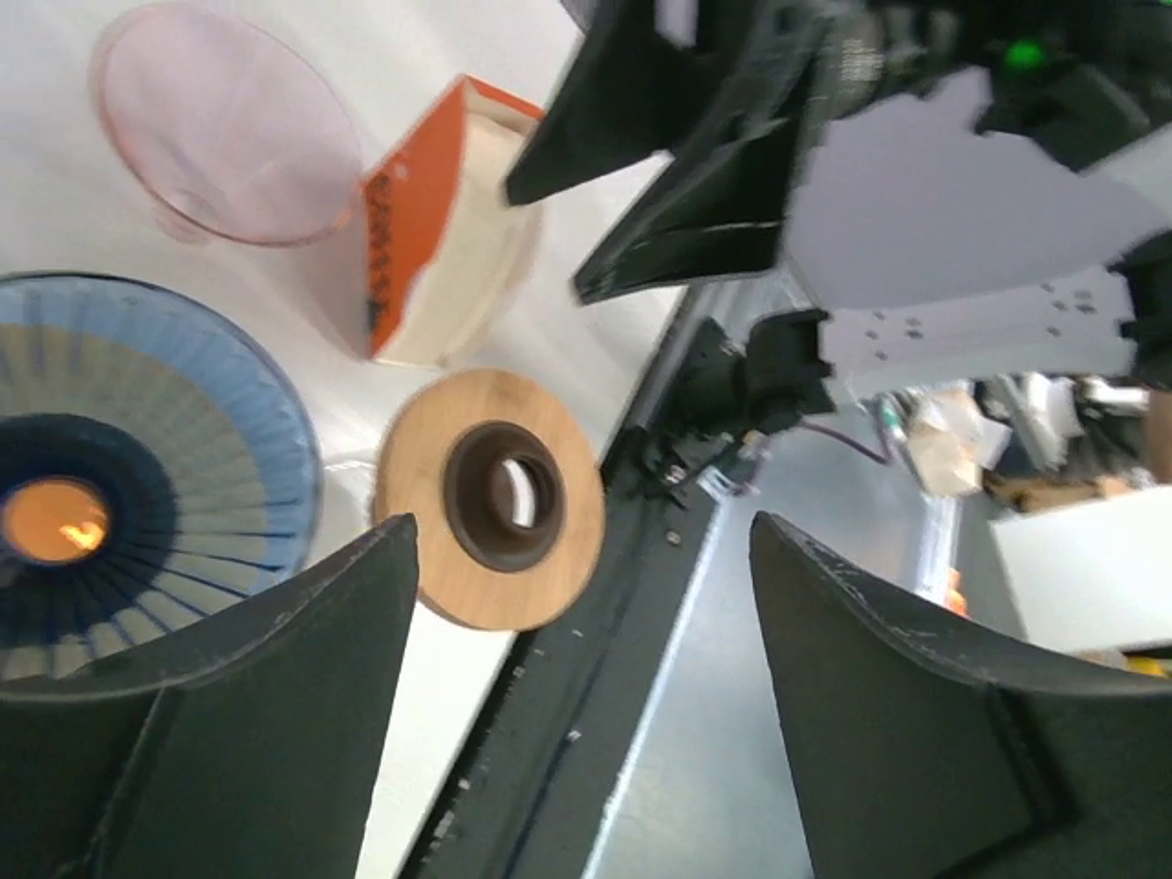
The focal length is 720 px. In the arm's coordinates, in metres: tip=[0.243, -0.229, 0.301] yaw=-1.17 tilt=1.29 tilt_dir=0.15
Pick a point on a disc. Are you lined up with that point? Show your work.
Disc: at (486, 456)
Where the gripper would land, going straight down: (216, 618)
Error right in the picture: about 0.068 m
Error up in the picture: about 0.065 m
Picture right, in the arm's axes = (cos(yaw), sin(yaw)) = (cos(-1.17), sin(-1.17)) = (0.390, -0.921)
Picture up, in the arm's axes = (-sin(yaw), cos(yaw)) = (0.921, 0.390)
Move = error right * picture right + error up * picture up = 0.068 * (0.390, -0.921) + 0.065 * (0.921, 0.390) = (0.086, -0.037) m
Target = tip + move = (0.243, -0.229) + (0.086, -0.037) = (0.329, -0.266) m
Length of the move = sqrt(0.086^2 + (-0.037)^2) = 0.094 m
Lined up (within 0.02 m)? 0.094 >= 0.02, so no
